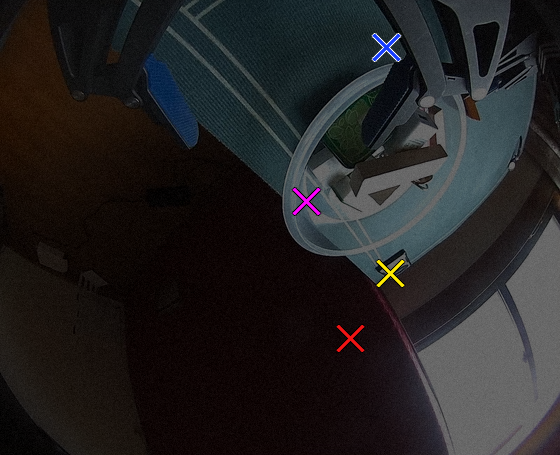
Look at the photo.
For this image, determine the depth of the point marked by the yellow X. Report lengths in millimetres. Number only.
487
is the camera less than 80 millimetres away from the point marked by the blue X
No.
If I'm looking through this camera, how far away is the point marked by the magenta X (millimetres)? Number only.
216
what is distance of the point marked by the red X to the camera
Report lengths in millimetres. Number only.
451
